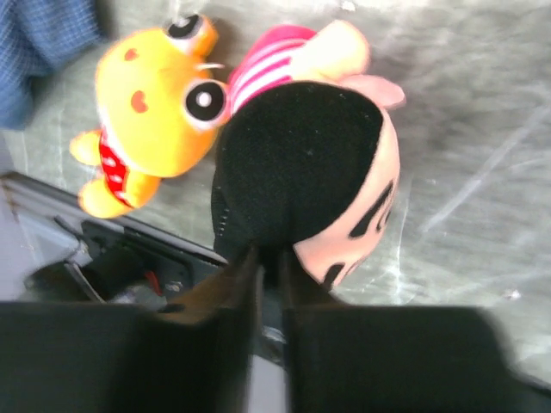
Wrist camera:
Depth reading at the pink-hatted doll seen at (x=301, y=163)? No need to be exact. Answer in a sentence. It's roughly 5 inches from the lens.
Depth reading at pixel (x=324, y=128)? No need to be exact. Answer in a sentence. It's roughly 5 inches from the lens.
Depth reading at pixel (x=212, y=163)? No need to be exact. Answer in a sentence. It's roughly 13 inches from the lens.
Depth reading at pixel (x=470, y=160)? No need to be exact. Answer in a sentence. It's roughly 9 inches from the lens.
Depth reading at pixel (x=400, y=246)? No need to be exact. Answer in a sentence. It's roughly 11 inches from the lens.
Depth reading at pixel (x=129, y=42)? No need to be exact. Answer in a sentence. It's roughly 10 inches from the lens.
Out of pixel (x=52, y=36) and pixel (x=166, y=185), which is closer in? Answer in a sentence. Pixel (x=52, y=36) is nearer the lens.
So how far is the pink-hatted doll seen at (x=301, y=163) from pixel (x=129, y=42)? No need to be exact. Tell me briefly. approx 8 inches
